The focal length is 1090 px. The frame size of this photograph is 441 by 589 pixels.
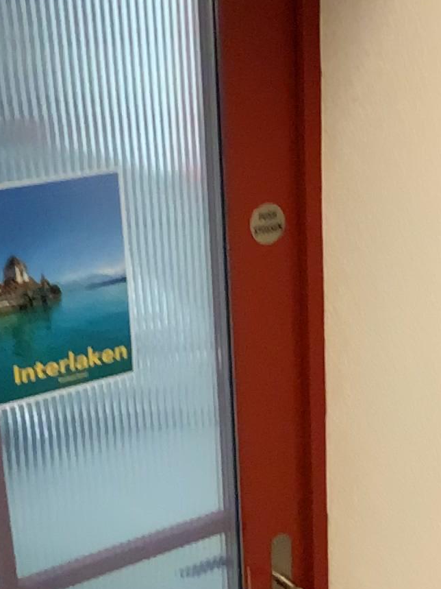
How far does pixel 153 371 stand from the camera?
180 centimetres

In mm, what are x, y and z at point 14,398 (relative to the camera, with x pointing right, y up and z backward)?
(-279, -140, -1481)

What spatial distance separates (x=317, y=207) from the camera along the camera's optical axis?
1.62 m

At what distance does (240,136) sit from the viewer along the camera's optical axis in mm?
1529

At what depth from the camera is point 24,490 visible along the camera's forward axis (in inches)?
110

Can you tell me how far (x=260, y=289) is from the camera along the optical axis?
1.60m

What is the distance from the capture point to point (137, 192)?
1.89 meters

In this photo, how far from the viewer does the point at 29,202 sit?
55.9 inches

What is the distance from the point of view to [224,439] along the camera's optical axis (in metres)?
1.65

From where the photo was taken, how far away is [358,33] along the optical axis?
1.44 meters
